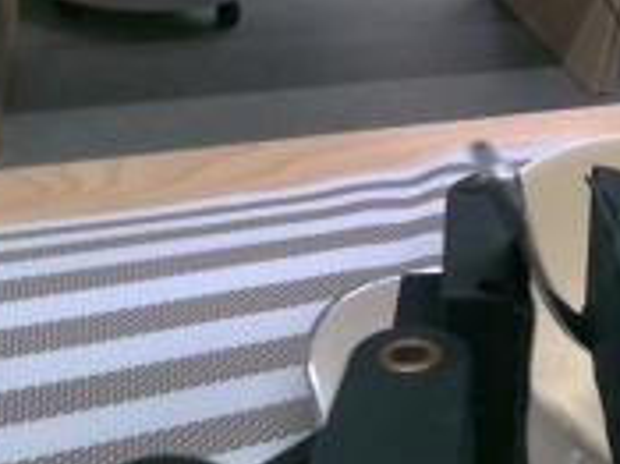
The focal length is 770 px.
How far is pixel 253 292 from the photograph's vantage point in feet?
0.823

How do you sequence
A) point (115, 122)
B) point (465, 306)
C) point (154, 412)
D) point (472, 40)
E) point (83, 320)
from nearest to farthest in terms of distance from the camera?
point (465, 306) → point (154, 412) → point (83, 320) → point (115, 122) → point (472, 40)

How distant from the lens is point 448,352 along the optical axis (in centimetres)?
7.1

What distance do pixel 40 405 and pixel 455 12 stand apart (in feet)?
5.904

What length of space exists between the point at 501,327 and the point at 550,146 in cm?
28.3

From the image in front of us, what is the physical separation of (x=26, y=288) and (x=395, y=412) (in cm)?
21.2

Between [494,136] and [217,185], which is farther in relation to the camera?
[494,136]

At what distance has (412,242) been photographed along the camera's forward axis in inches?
10.46

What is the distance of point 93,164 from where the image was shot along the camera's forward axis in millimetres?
343

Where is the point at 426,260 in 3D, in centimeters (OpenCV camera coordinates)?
(4.0, 1.0, 25.8)

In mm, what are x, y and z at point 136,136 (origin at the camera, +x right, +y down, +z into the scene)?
(-295, -172, 1443)

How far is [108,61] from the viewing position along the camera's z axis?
164.4 centimetres

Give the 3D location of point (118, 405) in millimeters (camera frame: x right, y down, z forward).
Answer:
(-48, 45, 220)

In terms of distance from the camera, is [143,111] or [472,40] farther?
[472,40]

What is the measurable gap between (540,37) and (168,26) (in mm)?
845

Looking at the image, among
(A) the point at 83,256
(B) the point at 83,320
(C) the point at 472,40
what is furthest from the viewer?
(C) the point at 472,40

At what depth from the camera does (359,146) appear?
0.352m

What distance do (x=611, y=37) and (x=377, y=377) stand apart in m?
1.568

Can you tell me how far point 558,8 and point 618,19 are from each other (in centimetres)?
22.5

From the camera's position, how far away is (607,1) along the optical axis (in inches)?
55.55

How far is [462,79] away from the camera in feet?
5.265

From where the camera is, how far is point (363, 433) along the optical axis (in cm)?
6.2

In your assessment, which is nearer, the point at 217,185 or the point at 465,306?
the point at 465,306
